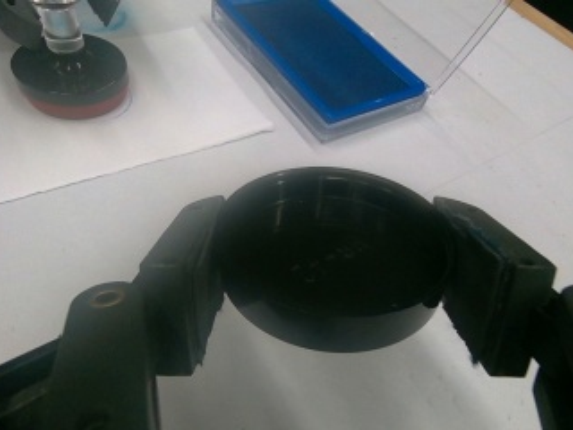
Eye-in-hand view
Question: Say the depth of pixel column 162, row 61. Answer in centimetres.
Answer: 23.9

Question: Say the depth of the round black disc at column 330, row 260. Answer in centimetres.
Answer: 9.9

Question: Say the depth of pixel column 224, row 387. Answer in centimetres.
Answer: 13.8

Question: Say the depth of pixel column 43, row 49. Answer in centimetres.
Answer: 18.7

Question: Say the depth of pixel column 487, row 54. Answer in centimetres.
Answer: 32.7

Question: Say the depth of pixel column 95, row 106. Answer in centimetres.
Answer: 19.7

